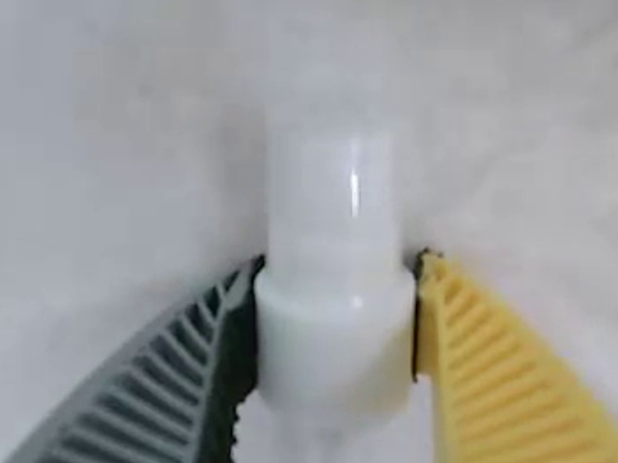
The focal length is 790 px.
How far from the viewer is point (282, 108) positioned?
0.117m

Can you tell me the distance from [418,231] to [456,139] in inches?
0.62

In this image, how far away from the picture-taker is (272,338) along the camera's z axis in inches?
4.41

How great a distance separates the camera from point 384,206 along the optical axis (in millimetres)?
110

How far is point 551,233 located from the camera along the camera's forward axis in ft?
0.406

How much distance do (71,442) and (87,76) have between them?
2.09 inches

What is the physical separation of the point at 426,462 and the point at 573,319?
35 millimetres

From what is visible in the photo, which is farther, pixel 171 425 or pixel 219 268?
pixel 219 268

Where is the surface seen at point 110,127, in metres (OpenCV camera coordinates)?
(-0.029, -0.015, 0.119)

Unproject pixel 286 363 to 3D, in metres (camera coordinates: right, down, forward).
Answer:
(-0.003, 0.018, 0.112)

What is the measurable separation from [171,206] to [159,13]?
1.15 inches

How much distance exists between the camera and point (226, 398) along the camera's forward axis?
103 mm

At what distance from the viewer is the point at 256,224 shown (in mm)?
124

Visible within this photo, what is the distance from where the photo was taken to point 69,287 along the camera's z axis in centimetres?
12.8

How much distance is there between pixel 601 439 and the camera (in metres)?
0.084

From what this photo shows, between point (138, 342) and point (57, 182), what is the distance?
3.1 centimetres

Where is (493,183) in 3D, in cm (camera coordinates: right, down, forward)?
(2.9, -0.7, 12.1)

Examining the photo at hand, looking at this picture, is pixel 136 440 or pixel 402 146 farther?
pixel 402 146

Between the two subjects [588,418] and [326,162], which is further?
[326,162]

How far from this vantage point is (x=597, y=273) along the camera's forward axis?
0.126 m
